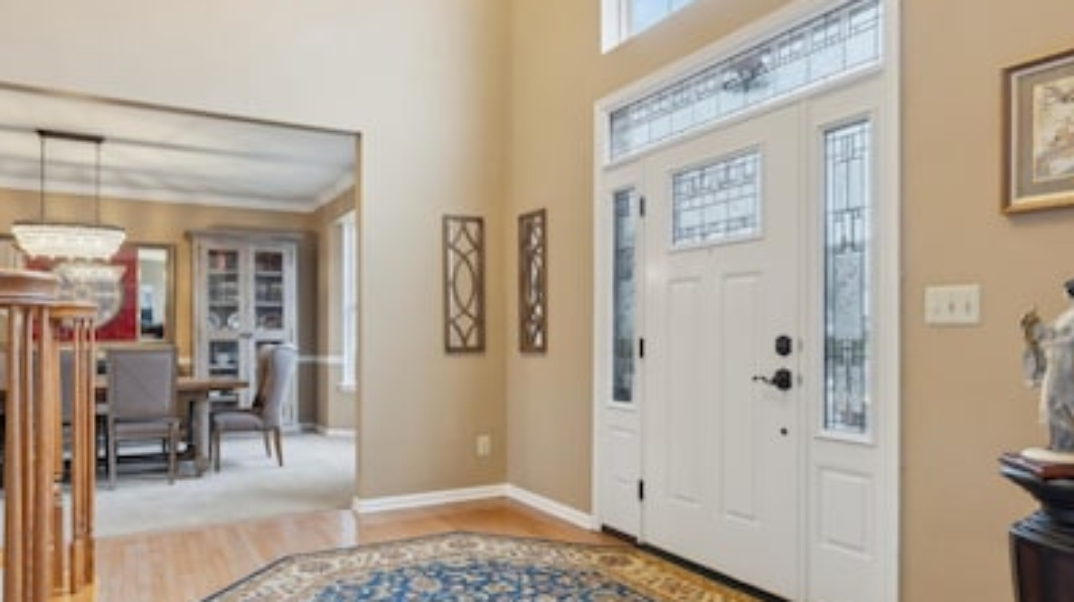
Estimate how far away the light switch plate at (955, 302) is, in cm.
224.4
